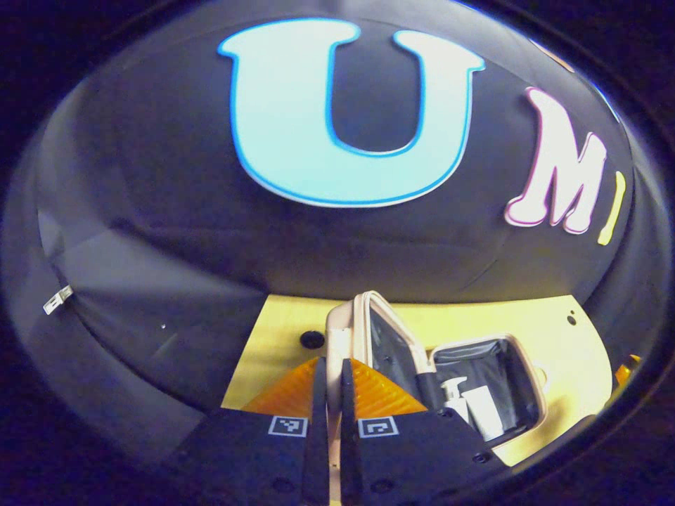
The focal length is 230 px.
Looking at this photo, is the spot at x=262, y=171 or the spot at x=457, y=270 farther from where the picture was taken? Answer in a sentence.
The more distant is the spot at x=457, y=270.

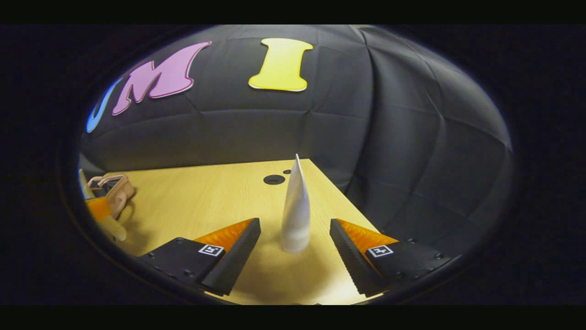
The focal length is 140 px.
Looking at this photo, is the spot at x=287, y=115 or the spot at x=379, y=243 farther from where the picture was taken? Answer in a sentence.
The more distant is the spot at x=287, y=115.

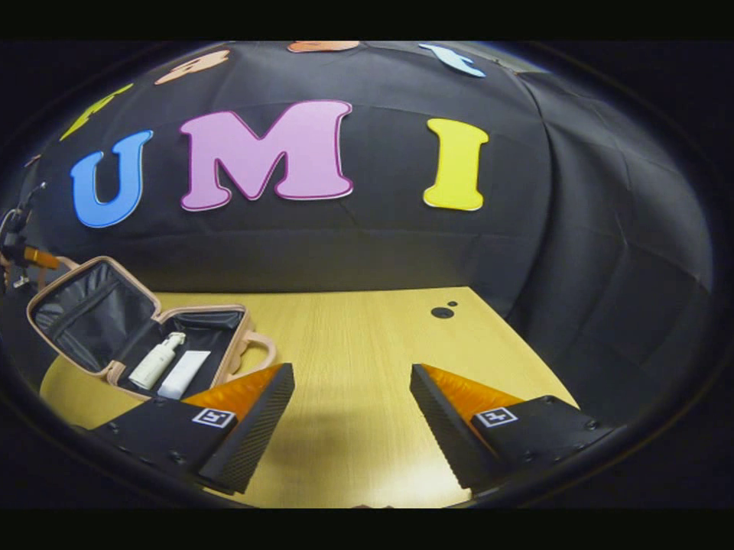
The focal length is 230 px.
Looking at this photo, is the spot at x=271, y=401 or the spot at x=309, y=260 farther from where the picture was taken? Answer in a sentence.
The more distant is the spot at x=309, y=260.

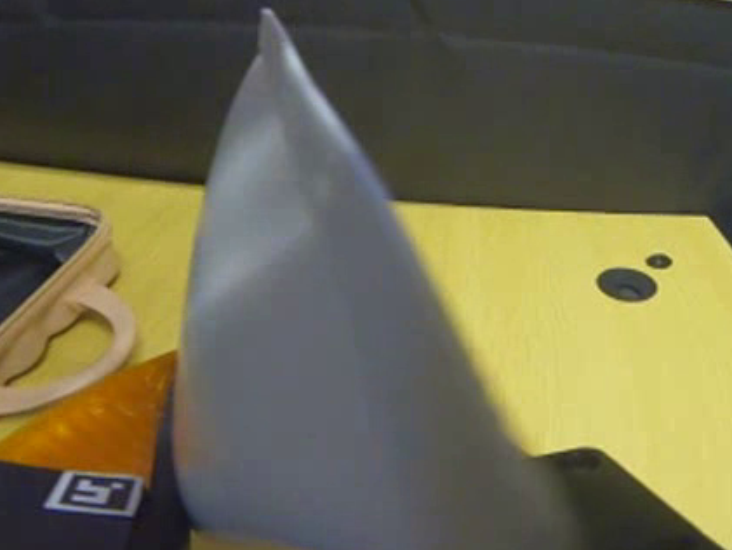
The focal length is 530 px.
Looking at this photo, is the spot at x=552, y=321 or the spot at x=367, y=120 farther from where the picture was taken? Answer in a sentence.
The more distant is the spot at x=367, y=120.

